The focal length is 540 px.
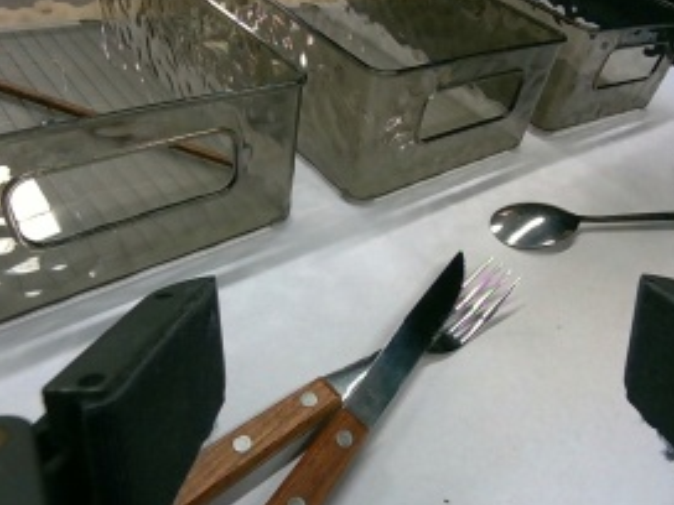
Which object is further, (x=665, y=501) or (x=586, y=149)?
(x=586, y=149)

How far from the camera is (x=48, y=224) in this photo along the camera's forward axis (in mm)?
250

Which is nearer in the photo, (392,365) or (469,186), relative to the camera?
(392,365)

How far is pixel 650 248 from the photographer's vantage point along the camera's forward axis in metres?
0.30

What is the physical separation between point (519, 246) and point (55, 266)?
216 mm

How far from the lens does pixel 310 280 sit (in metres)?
0.25

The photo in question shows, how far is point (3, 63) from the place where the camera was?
0.35 metres

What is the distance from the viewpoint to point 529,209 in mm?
307

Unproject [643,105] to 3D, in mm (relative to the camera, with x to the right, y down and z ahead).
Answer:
(257, -124, 432)

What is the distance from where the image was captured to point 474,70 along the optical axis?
276mm

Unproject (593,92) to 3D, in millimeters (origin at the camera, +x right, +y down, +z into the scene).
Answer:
(185, -115, 374)

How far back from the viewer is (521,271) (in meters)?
0.27

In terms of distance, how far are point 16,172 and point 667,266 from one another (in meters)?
0.31

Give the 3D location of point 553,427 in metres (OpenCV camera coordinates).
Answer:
(0.086, 0.069, 0.203)

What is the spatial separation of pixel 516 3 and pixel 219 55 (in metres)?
0.21

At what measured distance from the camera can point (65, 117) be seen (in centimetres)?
31.4

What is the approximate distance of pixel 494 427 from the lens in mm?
200

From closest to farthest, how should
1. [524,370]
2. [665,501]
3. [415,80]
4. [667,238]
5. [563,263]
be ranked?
[665,501] < [524,370] < [415,80] < [563,263] < [667,238]

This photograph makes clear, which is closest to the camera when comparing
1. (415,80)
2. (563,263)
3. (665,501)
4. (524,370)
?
(665,501)

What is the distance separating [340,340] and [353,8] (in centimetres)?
36.0

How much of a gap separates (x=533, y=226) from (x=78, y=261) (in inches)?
8.92

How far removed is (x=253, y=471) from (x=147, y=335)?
0.12m

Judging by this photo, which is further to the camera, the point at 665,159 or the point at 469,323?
the point at 665,159
